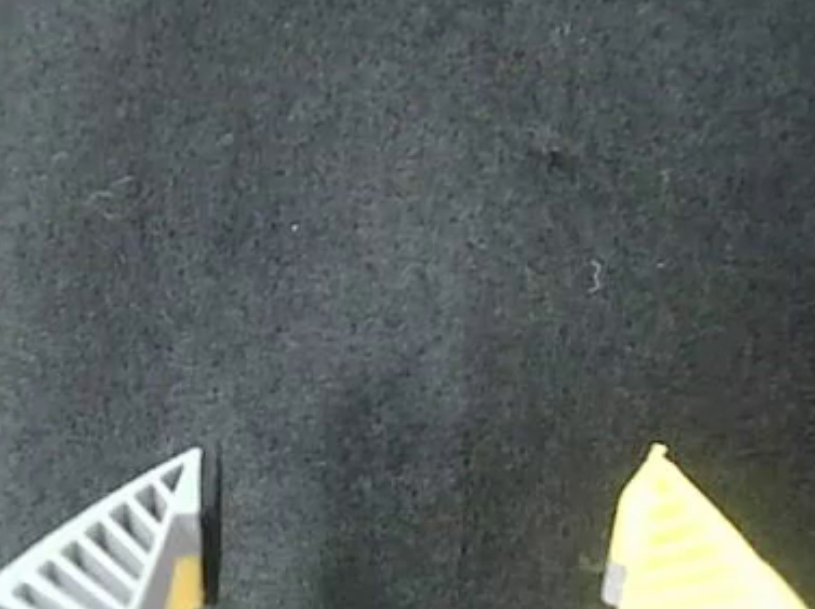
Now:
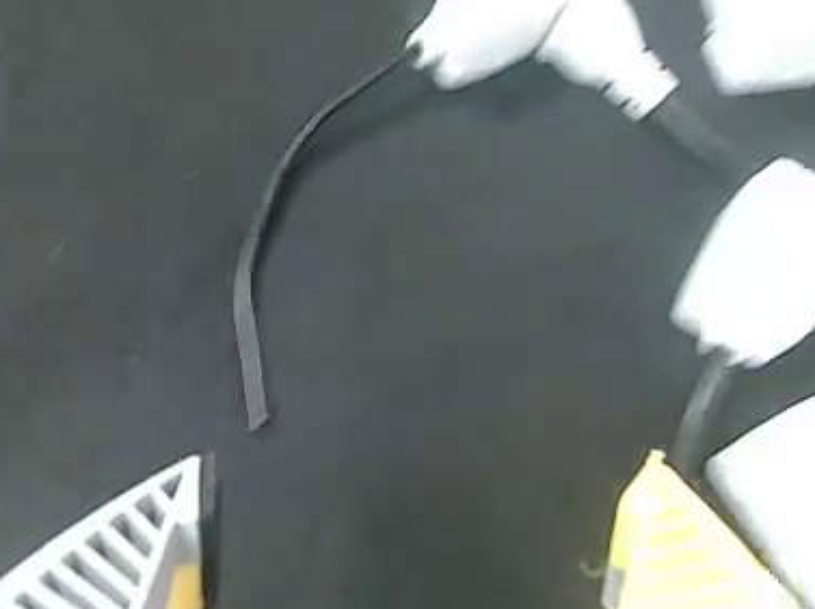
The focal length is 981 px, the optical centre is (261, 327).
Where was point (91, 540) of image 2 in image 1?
on the gripper
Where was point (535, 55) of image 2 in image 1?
out of view
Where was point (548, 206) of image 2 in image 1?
out of view
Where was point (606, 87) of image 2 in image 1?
out of view
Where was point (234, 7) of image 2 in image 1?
out of view
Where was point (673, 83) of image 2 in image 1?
out of view
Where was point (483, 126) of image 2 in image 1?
out of view
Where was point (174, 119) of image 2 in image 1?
out of view
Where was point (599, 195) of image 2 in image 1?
out of view
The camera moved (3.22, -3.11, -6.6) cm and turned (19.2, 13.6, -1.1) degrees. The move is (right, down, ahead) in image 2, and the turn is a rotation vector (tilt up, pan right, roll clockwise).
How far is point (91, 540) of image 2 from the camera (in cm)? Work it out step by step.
Match in image 1: it moves with the camera, so can't triangulate
Depth by eye: about 10.7 cm
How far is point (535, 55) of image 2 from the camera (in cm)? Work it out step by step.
Match in image 1: out of view, so can't triangulate
Depth by eye: about 30.2 cm
